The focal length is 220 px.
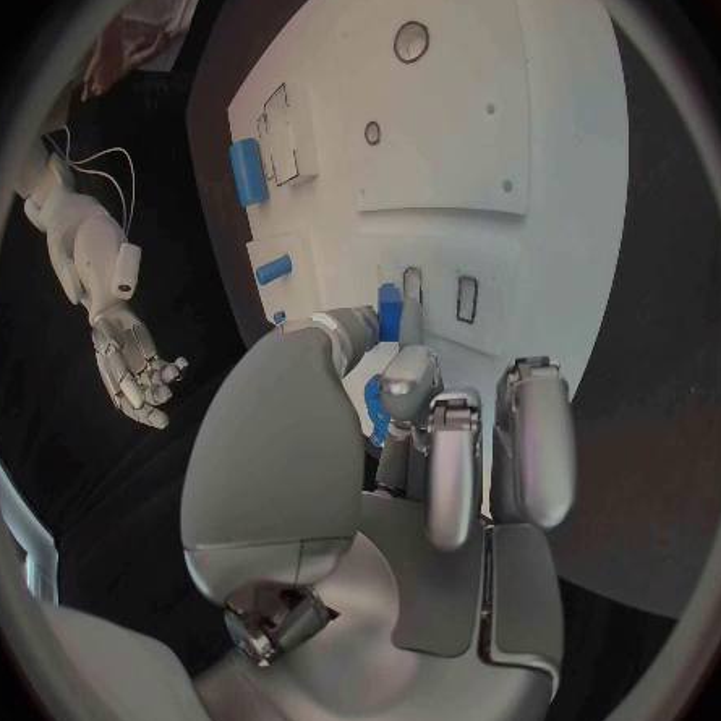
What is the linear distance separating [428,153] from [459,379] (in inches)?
4.84

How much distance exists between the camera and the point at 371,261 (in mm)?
159

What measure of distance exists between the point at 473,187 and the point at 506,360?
85 millimetres

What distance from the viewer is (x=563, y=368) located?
96 mm

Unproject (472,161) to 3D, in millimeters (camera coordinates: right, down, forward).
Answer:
(55, -80, 84)

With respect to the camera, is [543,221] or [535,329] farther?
[535,329]

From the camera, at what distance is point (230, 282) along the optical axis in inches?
18.29

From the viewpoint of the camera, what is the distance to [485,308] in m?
0.11

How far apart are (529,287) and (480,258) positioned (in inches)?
1.18

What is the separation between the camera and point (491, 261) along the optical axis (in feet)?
0.33

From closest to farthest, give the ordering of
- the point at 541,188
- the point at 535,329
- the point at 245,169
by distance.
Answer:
the point at 541,188
the point at 535,329
the point at 245,169

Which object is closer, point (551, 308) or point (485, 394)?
point (551, 308)

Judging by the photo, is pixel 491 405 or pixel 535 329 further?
pixel 491 405

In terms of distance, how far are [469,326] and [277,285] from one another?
0.23m

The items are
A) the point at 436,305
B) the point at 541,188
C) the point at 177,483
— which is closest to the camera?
the point at 541,188

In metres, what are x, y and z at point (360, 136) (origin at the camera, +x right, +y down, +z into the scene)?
(-0.001, -0.118, 0.118)

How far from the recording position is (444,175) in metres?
0.10

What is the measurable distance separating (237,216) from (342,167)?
259 mm

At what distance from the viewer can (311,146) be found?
0.491ft

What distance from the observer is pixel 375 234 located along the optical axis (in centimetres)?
14.9

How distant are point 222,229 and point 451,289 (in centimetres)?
46.2

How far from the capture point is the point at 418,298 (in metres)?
0.14

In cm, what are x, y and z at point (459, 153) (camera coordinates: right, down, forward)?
(4.9, -8.4, 8.6)
